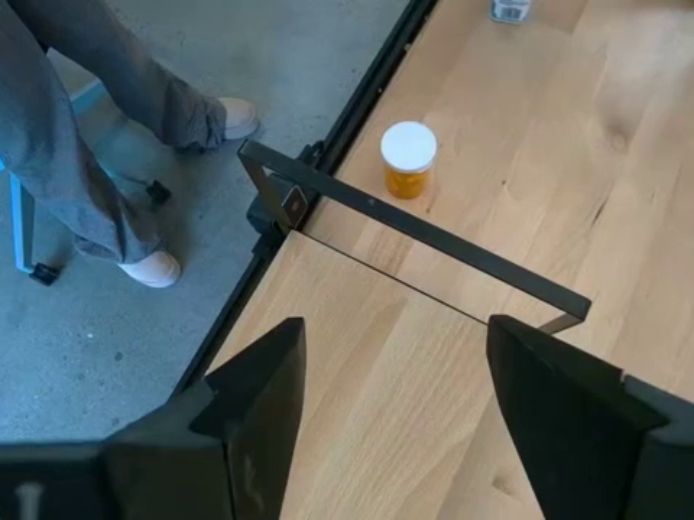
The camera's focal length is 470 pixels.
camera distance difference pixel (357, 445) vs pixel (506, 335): 241 mm
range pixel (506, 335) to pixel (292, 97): 1482 mm
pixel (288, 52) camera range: 1522 mm
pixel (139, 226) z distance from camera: 1174 mm
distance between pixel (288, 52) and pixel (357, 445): 1452 mm
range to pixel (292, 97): 1465 mm
